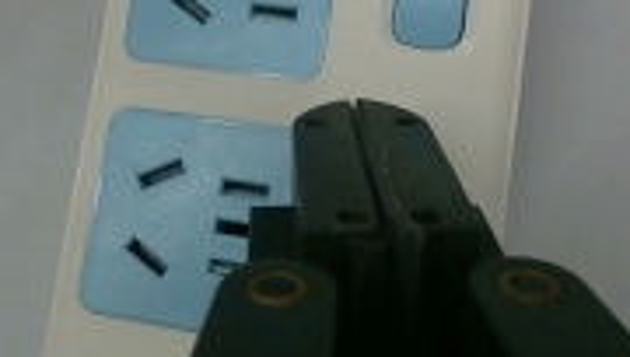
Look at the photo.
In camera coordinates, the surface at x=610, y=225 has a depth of 0.144 metres.
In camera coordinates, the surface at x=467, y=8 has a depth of 0.121 metres.
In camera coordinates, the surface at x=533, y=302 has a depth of 0.071 metres.
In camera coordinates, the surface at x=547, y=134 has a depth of 0.146 metres.
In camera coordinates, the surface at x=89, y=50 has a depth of 0.159 metres.
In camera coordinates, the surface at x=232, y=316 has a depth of 0.068 metres.
